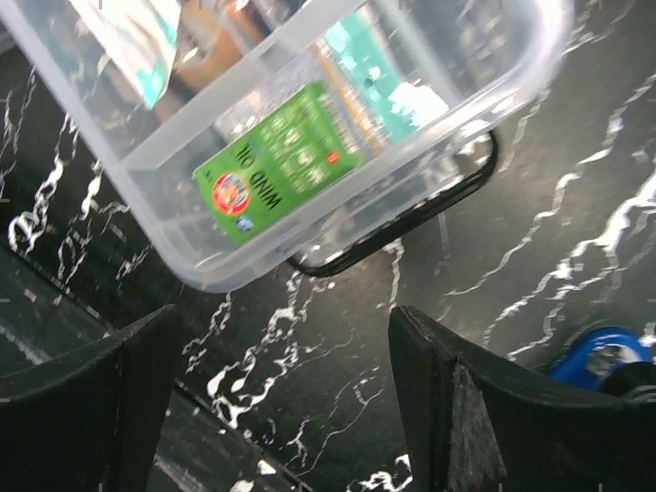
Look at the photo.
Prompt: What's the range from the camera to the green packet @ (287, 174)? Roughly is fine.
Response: 0.15 meters

